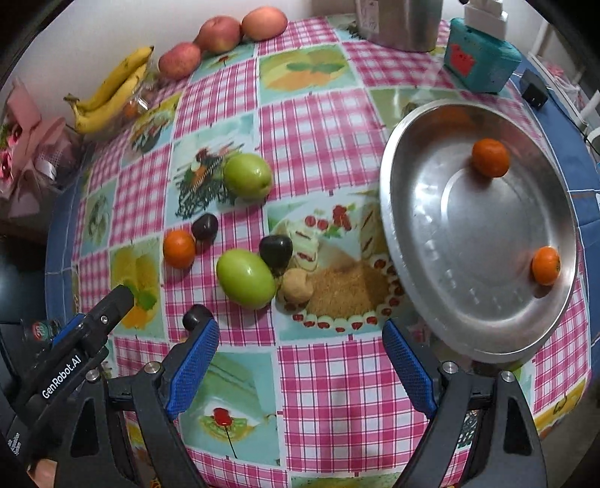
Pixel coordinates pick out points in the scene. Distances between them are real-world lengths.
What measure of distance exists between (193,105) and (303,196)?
22.9cm

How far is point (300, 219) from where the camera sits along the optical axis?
0.195m

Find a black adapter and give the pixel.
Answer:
(534, 94)

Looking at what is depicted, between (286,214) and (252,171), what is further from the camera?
(286,214)

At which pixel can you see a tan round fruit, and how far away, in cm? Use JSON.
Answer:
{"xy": [296, 287], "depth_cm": 16.6}

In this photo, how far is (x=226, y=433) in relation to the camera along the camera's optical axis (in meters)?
0.171

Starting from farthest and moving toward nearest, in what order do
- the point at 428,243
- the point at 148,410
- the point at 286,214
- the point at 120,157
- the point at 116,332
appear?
1. the point at 120,157
2. the point at 116,332
3. the point at 286,214
4. the point at 428,243
5. the point at 148,410

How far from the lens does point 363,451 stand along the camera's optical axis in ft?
0.455

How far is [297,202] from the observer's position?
7.76 inches

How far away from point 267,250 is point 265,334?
0.072 meters

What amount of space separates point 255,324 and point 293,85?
10.42 inches

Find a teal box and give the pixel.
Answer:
(479,63)

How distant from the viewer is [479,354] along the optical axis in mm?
118

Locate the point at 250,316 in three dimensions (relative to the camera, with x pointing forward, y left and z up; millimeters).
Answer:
(193, 42, -50)

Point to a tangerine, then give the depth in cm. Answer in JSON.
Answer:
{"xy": [179, 248], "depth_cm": 18.6}

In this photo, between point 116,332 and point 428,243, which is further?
point 116,332

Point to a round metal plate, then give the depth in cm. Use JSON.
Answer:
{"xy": [412, 210], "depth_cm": 17.2}

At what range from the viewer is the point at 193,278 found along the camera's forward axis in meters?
0.211

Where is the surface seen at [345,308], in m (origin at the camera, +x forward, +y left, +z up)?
(0.177, -0.037, -0.040)

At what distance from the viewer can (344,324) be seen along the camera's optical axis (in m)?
0.175

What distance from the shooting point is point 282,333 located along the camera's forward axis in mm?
185

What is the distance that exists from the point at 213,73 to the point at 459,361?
47.6 centimetres
